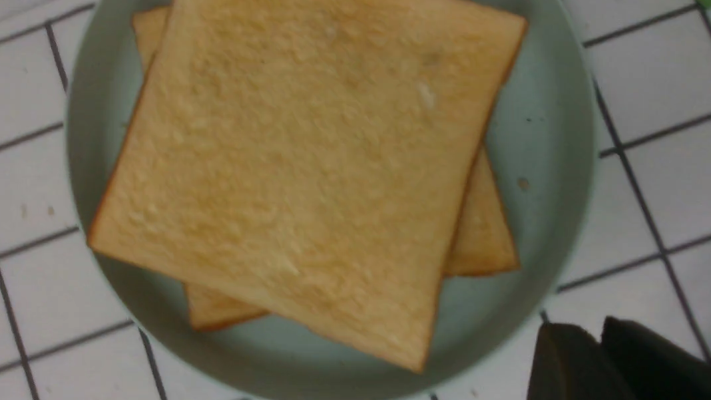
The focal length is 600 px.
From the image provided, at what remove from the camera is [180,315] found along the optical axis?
9.21 inches

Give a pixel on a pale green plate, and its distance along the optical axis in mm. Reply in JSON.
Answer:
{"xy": [544, 138], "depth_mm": 243}

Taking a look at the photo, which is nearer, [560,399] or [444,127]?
[560,399]

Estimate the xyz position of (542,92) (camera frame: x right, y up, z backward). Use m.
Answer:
(0.075, 0.043, -0.243)

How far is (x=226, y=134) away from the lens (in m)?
0.222

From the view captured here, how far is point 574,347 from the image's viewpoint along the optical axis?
0.339 ft

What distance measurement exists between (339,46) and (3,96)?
0.487ft

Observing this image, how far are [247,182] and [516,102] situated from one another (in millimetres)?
113

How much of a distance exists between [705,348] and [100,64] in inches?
10.06

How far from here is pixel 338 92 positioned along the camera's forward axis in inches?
8.74

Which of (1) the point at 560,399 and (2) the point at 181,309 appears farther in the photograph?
(2) the point at 181,309

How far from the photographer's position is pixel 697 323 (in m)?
0.222

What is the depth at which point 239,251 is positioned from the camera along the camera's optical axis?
21.7 centimetres

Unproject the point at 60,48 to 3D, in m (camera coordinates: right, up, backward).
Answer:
(-0.126, 0.065, -0.261)

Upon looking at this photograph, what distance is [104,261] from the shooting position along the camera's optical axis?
22.5 cm

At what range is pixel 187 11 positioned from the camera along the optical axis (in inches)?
8.95

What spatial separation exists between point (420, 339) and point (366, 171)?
0.204 ft
